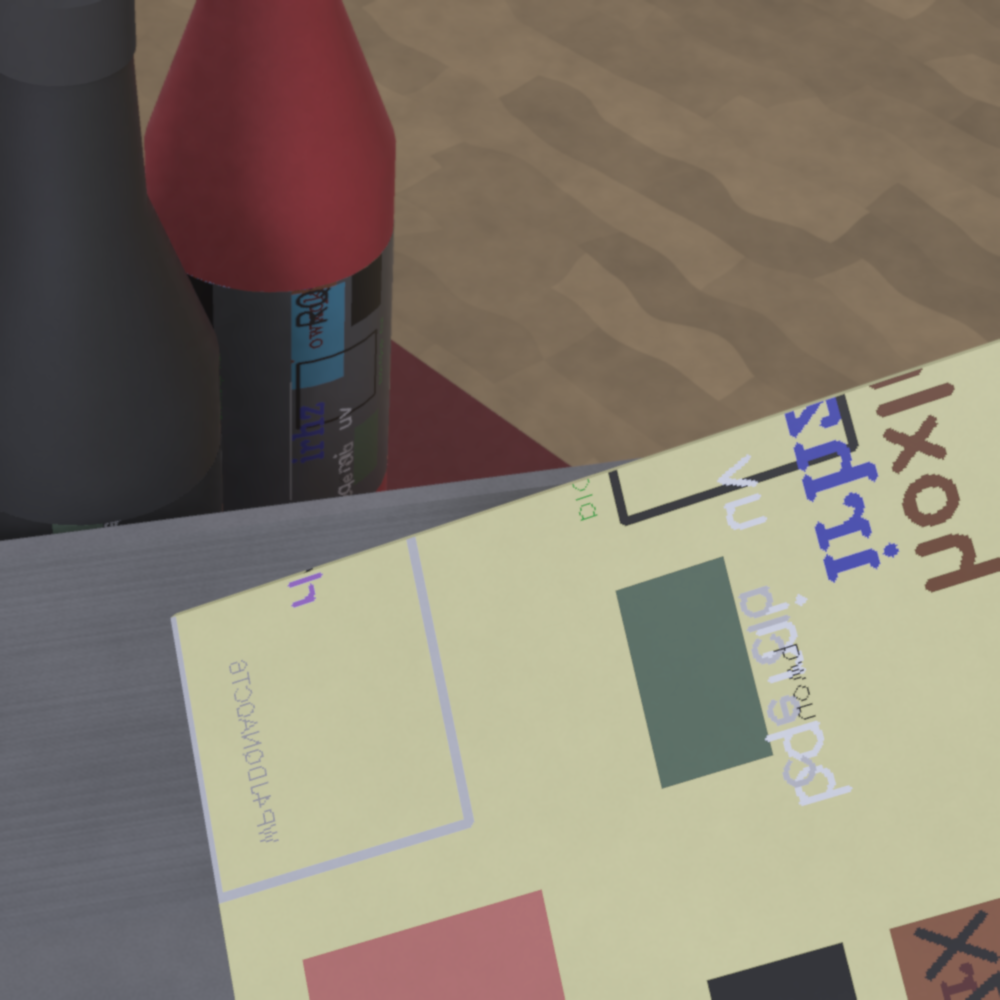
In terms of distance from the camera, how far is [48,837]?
25.10 inches

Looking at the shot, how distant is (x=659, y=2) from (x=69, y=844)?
2039 millimetres

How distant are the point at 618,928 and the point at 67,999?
247 mm

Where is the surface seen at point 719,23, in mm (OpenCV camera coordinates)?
(200, -433, 2570)

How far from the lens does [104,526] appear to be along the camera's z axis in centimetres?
60.0

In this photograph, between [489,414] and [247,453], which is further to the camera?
[489,414]

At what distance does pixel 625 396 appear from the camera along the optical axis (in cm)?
214.0

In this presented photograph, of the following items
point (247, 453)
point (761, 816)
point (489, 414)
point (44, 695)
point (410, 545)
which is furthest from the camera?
point (489, 414)

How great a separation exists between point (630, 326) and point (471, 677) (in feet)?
5.802

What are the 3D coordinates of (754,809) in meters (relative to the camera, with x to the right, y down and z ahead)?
(0.039, 0.047, 0.428)

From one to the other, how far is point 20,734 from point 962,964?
26.7 centimetres

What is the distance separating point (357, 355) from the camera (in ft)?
2.263

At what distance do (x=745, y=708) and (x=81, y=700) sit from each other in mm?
221

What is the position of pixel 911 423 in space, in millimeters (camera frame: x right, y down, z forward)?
(64, -12, 438)

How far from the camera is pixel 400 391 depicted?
826 millimetres

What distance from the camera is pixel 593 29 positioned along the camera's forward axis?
255.1 centimetres

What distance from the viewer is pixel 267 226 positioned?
653 mm

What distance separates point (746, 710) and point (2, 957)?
10.87 inches

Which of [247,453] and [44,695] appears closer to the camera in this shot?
[44,695]

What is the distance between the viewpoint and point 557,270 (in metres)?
2.261

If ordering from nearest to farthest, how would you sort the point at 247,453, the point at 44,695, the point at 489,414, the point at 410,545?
the point at 410,545, the point at 44,695, the point at 247,453, the point at 489,414

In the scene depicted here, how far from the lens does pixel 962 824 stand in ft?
1.367

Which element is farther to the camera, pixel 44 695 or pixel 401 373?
pixel 401 373
